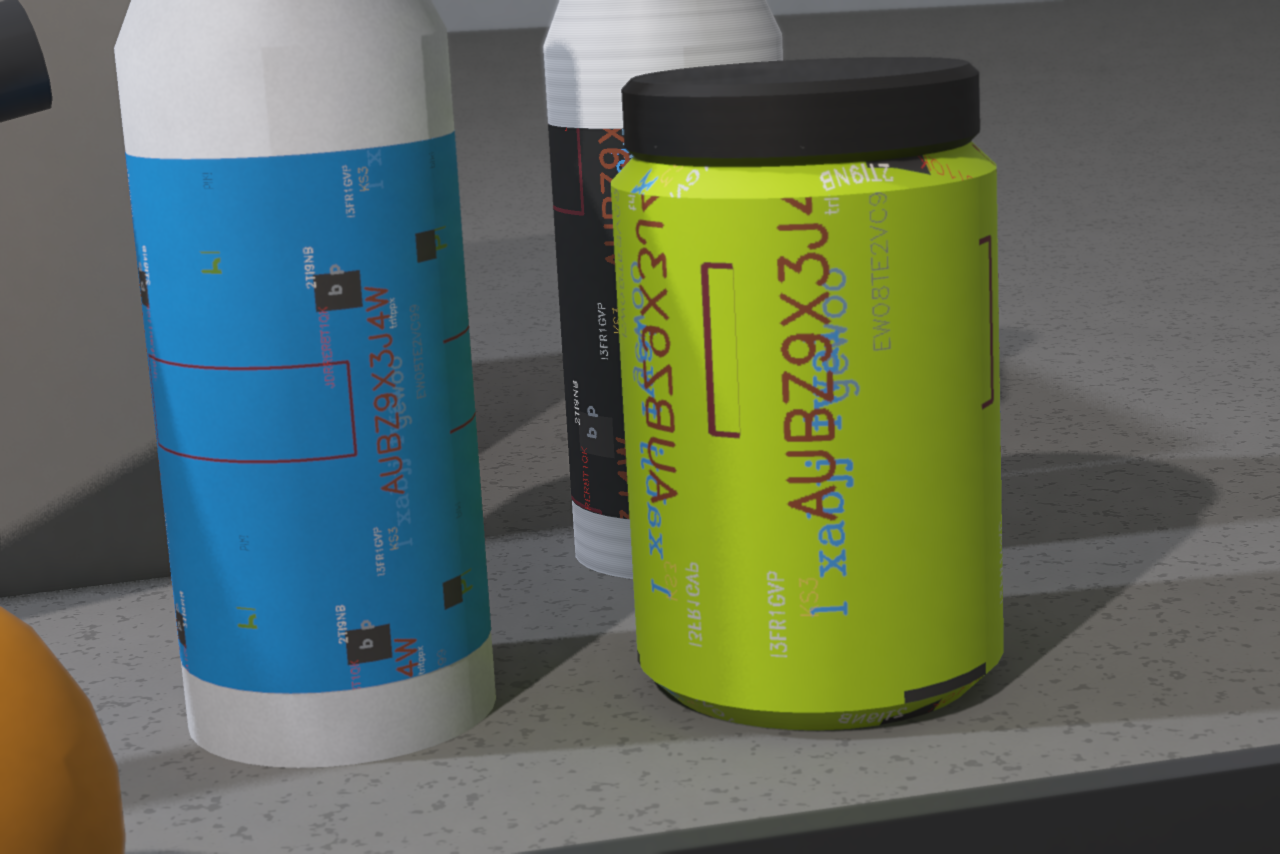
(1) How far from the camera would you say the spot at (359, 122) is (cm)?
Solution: 37.6
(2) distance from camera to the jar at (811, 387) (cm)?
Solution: 38.2
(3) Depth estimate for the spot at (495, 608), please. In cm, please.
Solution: 48.9
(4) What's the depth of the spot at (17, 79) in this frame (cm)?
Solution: 39.2
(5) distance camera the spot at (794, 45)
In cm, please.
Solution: 274.3
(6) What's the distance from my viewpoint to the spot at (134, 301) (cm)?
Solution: 51.2
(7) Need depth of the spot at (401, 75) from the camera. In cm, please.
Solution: 38.1
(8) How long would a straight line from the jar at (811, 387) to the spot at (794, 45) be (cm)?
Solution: 241.8
